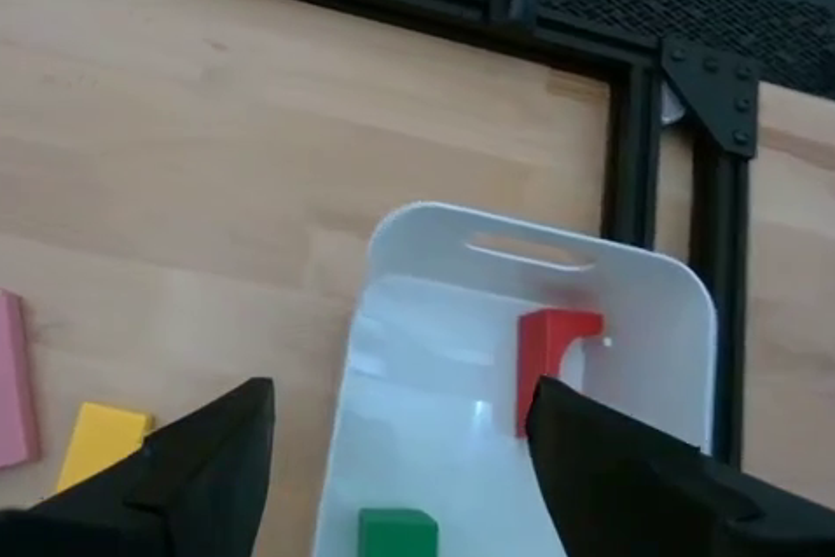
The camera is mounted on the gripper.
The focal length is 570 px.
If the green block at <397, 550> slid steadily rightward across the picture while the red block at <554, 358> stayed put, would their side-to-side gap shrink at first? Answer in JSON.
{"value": "yes"}
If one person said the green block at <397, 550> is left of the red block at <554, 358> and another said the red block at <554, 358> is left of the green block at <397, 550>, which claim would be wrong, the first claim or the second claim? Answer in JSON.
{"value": "the second claim"}
